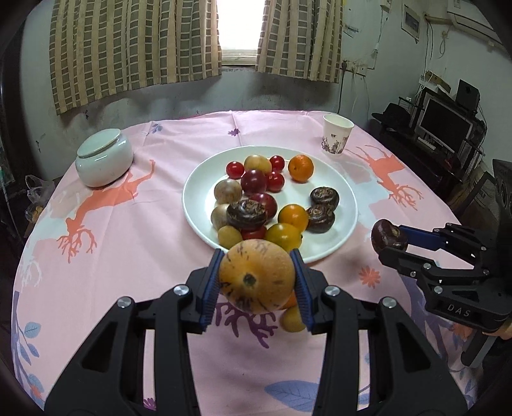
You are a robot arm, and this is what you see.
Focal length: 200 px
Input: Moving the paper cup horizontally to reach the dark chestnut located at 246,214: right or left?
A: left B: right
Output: A
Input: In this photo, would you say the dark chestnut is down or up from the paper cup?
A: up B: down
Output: B
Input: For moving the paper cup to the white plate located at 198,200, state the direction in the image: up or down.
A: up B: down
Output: B
